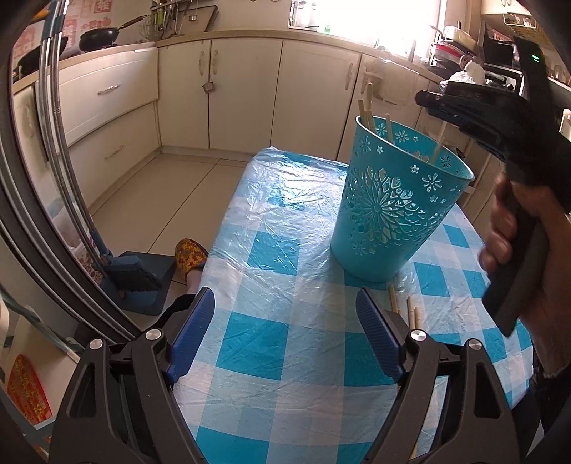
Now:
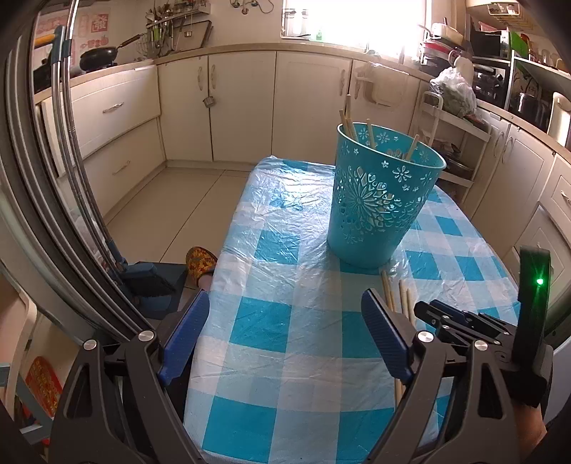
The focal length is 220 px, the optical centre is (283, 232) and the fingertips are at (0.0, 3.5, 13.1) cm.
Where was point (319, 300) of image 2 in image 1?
[321, 319]
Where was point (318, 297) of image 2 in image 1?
[319, 315]
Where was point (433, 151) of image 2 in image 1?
[457, 158]
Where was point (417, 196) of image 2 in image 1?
[442, 209]
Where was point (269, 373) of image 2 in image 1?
[260, 403]
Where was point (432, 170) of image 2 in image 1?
[462, 181]
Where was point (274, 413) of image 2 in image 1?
[267, 446]
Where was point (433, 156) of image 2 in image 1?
[457, 164]
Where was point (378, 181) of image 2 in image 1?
[403, 188]
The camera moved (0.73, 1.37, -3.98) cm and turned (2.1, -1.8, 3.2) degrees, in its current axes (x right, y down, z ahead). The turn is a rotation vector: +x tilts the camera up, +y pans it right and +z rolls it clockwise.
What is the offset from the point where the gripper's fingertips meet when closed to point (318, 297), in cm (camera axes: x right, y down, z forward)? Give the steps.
In image 1: (319, 315)
Lens distortion: too large to triangulate
Depth by eye ≈ 23.9 cm
Right of the camera ≈ 3.9 cm
Down from the camera ≈ 7.4 cm
From the fingertips = (right, down, depth) - fingertips = (3.9, 7.4, 23.9) - (0.0, 3.5, 13.1) = (3.9, 3.9, 10.8) cm
Between the fingers? no
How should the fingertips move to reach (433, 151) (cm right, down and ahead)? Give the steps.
In image 1: (457, 158)
Lens distortion: too large to triangulate
Depth by eye ≈ 21.2 cm
Right of the camera ≈ 18.5 cm
Down from the camera ≈ -10.0 cm
From the fingertips = (right, down, depth) - fingertips = (18.5, -10.0, 21.2) - (0.0, 3.5, 13.1) = (18.5, -13.5, 8.1) cm
Between the fingers? no
